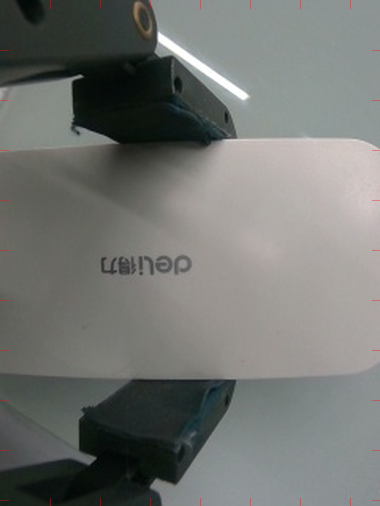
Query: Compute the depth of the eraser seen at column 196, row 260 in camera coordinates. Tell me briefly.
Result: Close to 9.0 cm.
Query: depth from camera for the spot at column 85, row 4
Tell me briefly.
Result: Estimated at 5.3 cm.
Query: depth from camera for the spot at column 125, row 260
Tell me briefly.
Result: Approximately 9.0 cm.
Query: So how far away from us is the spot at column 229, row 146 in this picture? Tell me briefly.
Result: I'd estimate 9.0 cm.
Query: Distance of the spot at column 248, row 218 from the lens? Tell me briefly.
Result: 8.9 cm.
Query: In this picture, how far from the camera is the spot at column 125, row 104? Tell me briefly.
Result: 7.2 cm.
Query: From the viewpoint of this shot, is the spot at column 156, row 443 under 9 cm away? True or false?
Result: true
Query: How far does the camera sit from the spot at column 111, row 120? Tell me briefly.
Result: The spot at column 111, row 120 sits about 7.8 cm away.
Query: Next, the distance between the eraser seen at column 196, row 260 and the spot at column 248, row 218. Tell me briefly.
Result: Somewhere around 1.7 cm.
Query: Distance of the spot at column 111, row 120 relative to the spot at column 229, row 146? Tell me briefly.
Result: I'd say 3.1 cm.
